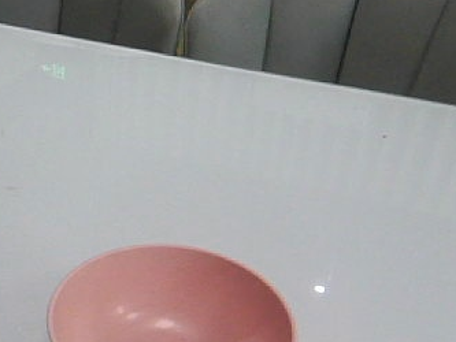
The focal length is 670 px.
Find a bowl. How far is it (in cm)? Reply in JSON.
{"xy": [149, 301], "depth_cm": 42.6}
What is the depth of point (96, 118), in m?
0.714
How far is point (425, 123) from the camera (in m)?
0.759
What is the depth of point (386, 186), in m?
0.632
